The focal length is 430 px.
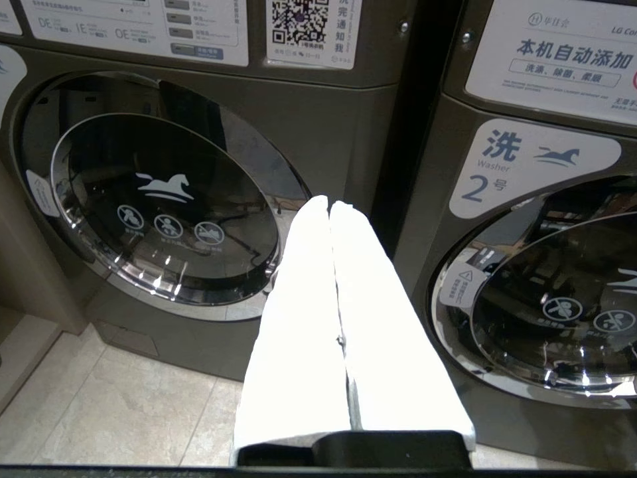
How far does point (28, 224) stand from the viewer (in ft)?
2.761

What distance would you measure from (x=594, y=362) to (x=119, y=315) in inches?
38.60

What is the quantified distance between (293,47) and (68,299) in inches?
36.16

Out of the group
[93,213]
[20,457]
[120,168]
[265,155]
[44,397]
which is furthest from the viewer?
[44,397]

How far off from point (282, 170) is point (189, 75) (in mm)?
175

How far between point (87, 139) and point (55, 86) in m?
0.091

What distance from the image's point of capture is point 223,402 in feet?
3.605

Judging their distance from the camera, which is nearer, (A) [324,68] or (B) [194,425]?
(A) [324,68]

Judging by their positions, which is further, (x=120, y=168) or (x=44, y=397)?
(x=44, y=397)

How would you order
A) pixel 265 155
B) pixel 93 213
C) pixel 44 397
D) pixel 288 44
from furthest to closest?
1. pixel 44 397
2. pixel 93 213
3. pixel 265 155
4. pixel 288 44

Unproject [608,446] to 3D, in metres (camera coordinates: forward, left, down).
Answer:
(0.956, -0.613, 0.441)

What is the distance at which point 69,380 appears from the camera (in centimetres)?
110.7

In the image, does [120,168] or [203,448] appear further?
[203,448]

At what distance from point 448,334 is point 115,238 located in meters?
0.636

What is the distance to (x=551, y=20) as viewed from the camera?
0.414m

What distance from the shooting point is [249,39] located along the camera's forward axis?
479mm

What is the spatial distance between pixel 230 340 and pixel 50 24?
696 millimetres

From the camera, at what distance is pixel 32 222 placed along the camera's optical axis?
33.25 inches

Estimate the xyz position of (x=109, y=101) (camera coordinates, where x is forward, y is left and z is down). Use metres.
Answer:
(0.577, 0.288, -0.189)

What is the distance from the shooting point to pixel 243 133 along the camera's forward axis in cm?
57.7

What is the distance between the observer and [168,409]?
1.078m

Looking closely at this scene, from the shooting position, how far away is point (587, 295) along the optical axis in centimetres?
66.7

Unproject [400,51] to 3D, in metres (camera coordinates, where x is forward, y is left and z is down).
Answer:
(0.494, -0.091, -0.211)
